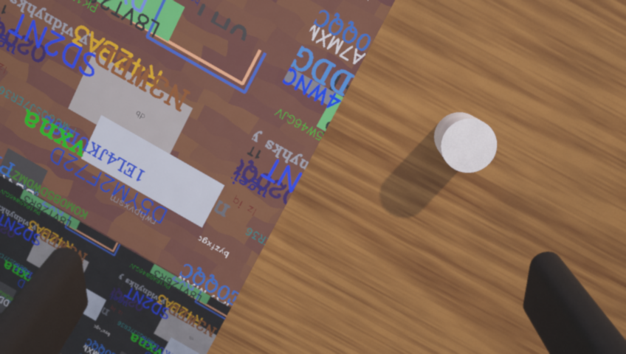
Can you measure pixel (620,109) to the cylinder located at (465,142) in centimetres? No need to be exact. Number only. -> 10
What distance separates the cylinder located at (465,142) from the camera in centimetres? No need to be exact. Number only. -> 31
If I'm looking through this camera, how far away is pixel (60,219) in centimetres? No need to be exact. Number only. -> 119
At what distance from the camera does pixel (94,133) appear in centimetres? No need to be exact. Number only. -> 38
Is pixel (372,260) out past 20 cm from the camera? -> yes
